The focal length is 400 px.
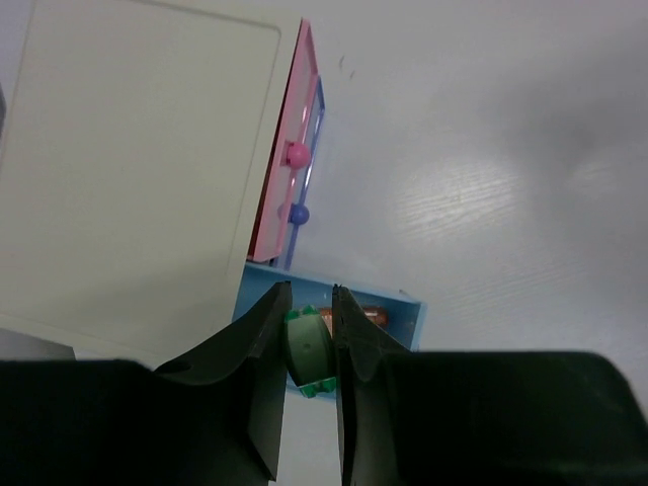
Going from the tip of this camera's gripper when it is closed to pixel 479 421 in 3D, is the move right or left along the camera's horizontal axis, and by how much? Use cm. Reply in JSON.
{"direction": "right", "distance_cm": 1.8}

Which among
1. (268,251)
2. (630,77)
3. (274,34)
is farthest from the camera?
(630,77)

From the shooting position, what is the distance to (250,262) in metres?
0.248

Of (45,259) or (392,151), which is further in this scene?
(392,151)

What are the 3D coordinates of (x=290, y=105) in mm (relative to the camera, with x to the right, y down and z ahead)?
(-23, -83, 240)

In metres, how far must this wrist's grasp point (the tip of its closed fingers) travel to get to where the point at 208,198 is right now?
0.121

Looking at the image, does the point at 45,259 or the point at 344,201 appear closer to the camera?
the point at 45,259

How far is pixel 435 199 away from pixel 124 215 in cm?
27.3

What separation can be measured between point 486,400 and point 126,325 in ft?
0.842

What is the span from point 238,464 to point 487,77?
0.411 meters

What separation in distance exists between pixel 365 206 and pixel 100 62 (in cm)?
24.3

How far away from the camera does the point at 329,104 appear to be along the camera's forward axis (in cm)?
39.2

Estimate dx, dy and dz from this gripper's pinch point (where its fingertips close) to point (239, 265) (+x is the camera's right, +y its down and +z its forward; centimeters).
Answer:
(-4.6, -0.5, 9.0)

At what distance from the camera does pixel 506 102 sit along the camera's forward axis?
382 millimetres

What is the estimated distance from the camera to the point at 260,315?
108 millimetres

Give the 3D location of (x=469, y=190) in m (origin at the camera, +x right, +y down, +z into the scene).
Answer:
(0.138, -0.051, 0.385)

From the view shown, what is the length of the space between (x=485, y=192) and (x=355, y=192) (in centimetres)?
12.6

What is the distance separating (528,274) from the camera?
382 millimetres

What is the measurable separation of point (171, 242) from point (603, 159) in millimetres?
393

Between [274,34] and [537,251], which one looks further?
[537,251]

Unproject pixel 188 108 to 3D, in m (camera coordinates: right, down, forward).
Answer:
(-0.085, -0.082, 0.240)

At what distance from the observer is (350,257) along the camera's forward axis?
0.393 metres

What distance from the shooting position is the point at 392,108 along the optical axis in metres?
0.389

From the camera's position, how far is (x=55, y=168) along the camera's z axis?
0.246 meters

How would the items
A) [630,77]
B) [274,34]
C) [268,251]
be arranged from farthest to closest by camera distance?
[630,77] > [268,251] > [274,34]

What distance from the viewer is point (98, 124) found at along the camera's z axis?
0.244 meters

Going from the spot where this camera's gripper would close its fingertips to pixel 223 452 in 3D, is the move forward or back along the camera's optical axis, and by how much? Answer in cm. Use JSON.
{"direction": "back", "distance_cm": 9.1}
